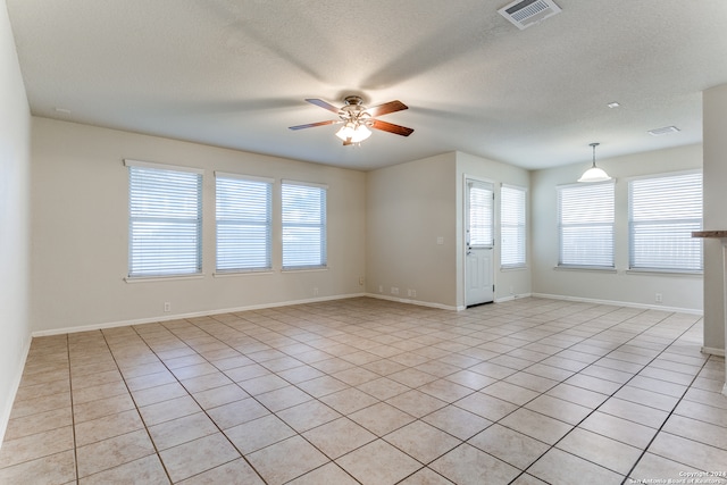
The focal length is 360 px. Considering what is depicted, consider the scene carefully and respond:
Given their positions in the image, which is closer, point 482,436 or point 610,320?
point 482,436

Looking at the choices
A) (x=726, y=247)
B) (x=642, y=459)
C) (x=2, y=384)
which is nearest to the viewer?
(x=642, y=459)

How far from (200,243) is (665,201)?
24.0 ft

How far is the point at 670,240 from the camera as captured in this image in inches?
227

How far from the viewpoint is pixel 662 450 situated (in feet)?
6.51

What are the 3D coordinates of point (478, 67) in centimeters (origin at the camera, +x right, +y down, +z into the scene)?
(97, -147, 307)

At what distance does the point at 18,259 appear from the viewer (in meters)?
3.22

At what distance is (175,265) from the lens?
5.27m

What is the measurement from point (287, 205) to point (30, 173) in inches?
133

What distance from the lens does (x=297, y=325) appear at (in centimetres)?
495

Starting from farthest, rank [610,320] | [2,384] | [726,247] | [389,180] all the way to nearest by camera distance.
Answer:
[389,180]
[610,320]
[726,247]
[2,384]

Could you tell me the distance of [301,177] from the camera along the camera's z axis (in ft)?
21.7

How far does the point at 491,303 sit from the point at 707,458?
4726 mm

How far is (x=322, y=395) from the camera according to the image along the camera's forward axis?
2.71m

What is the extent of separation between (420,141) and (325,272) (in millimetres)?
3054

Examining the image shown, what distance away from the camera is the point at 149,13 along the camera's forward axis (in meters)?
2.37

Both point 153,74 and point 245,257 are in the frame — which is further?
point 245,257

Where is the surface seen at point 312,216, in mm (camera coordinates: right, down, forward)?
(-946, -489, 6816)

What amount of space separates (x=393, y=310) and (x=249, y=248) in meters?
2.59

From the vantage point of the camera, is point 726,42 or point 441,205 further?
point 441,205

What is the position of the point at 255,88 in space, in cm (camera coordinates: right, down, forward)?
(-103, -147, 346)

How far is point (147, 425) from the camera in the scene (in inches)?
90.0

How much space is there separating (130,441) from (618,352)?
430 centimetres
